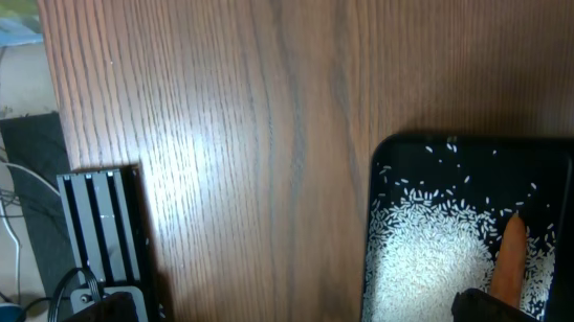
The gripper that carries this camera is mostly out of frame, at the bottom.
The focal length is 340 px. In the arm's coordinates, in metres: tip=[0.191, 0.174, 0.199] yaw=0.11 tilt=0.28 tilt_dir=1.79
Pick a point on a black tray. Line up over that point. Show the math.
Black tray: pixel (395, 157)
Spot straight below the gripper: (298, 184)
Gap right in the image ≈ 0.082 m
Gap up in the image ≈ 0.026 m
Image right, in the arm's axes = (cos(yaw), sin(yaw)) = (cos(0.11), sin(0.11)) = (0.994, 0.110)
Image up, in the arm's axes = (-sin(yaw), cos(yaw)) = (-0.110, 0.994)
Move = gap right × image right + gap up × image up = 0.082 × (0.994, 0.110) + 0.026 × (-0.110, 0.994) = (0.079, 0.035) m
Target = tip + move = (0.191, 0.174) + (0.079, 0.035) = (0.270, 0.209) m
Distance to move = √(0.079² + 0.035²) = 0.086 m
Lined up before the move (within 0.02 m)? 0.086 ≥ 0.02, so no
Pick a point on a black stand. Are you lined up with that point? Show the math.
Black stand: pixel (112, 240)
Spot straight below the gripper: (298, 184)
Gap right in the image ≈ -0.168 m
Gap up in the image ≈ -0.054 m
Image right, in the arm's axes = (cos(yaw), sin(yaw)) = (cos(0.11), sin(0.11)) = (0.994, 0.110)
Image up, in the arm's axes = (-sin(yaw), cos(yaw)) = (-0.110, 0.994)
Move = gap right × image right + gap up × image up = -0.168 × (0.994, 0.110) + (-0.054) × (-0.110, 0.994) = (-0.161, -0.072) m
Target = tip + move = (0.191, 0.174) + (-0.161, -0.072) = (0.030, 0.102) m
Distance to move = √((-0.161)² + (-0.072)²) = 0.176 m
Lined up (within 0.02 m)? 0.176 ≥ 0.02, so no
